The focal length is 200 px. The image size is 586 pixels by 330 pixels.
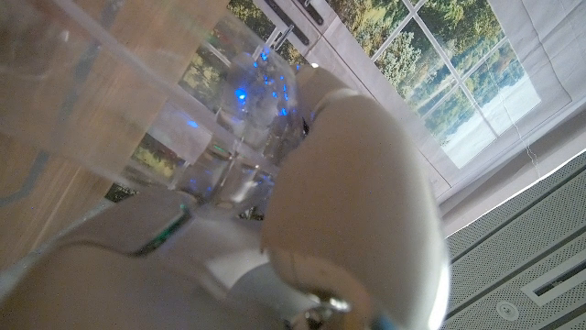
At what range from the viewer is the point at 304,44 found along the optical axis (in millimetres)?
449

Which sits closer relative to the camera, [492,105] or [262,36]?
[262,36]

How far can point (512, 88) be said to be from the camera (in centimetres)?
50.5

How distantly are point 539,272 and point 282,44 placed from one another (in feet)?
4.616

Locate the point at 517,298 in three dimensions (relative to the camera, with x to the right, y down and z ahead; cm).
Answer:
(101.1, 53.1, 93.9)

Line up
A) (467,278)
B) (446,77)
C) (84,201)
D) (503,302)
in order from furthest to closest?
(467,278), (503,302), (446,77), (84,201)

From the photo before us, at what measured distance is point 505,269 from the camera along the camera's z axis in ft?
3.333

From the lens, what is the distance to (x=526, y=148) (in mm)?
564

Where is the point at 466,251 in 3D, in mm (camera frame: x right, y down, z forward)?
(964, 414, 1164)

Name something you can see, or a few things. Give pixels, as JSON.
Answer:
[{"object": "clear bottle", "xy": [128, 92]}]

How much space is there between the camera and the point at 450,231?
66.7 centimetres

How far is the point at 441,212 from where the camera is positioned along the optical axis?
64.5 cm

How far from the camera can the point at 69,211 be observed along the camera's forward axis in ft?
1.257

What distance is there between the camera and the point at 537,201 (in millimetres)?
1059

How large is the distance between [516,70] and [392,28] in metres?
0.324

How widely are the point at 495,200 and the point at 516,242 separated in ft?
2.344

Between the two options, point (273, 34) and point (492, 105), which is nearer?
point (273, 34)

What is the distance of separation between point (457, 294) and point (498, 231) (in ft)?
1.269
